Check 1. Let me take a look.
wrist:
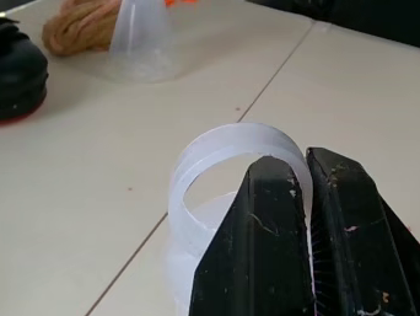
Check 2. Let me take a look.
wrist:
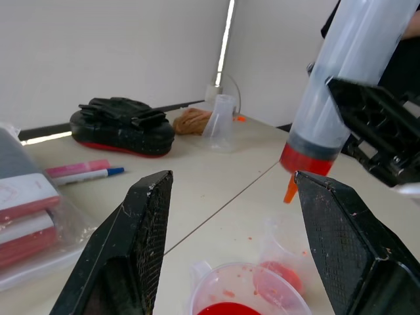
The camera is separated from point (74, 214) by 357 mm.
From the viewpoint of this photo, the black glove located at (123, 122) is 516 mm away.
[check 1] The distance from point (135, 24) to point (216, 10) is 266 mm.
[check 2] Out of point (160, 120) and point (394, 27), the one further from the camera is point (160, 120).
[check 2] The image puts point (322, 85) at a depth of 167 mm.
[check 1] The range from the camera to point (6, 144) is 465 mm.
